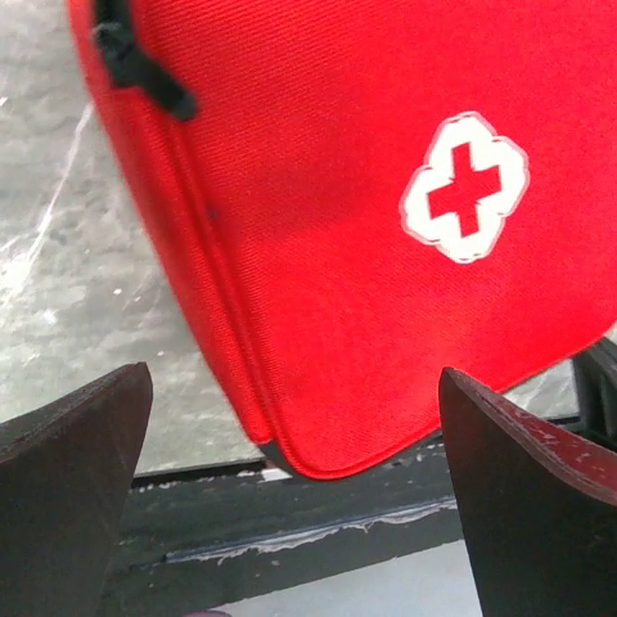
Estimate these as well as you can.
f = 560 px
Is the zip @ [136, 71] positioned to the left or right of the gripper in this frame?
Pretty sure it's left.
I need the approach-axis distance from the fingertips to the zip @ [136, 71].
83 millimetres or so.
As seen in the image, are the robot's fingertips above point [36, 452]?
Yes.
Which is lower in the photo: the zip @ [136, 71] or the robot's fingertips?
In the photo, the robot's fingertips appear lower than the zip @ [136, 71].
